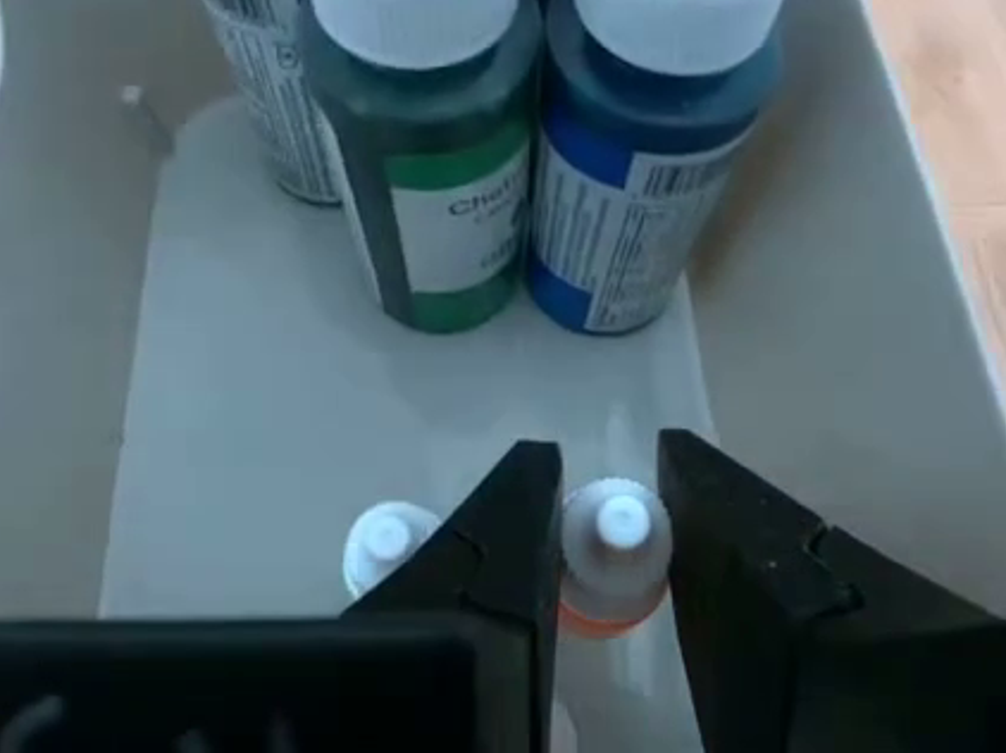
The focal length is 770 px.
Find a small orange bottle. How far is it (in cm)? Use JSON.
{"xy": [616, 527], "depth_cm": 8.8}
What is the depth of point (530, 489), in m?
0.083
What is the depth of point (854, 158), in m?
0.116
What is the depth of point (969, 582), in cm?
9.5
